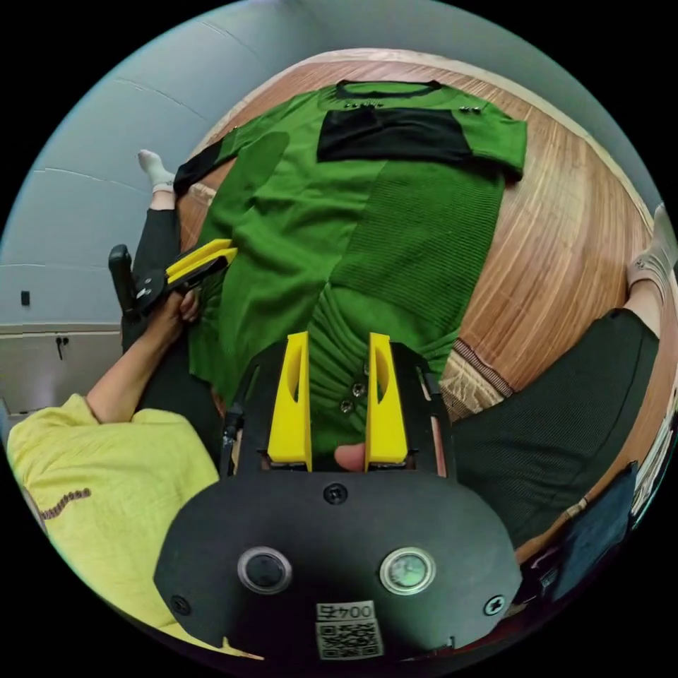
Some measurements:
1. Work out whether the surface at (x=470, y=351) or the surface at (x=328, y=454) is the more distant one.
the surface at (x=328, y=454)
2. Work out whether the surface at (x=462, y=258) or the surface at (x=290, y=296) is the more distant one.
the surface at (x=290, y=296)
3. Tell me the distance from the viewpoint to the surface at (x=503, y=387). No need to be exact.
roughly 20cm
4. How far into the scene is the surface at (x=322, y=315), counting from the camera? No need to be exact.
roughly 25cm
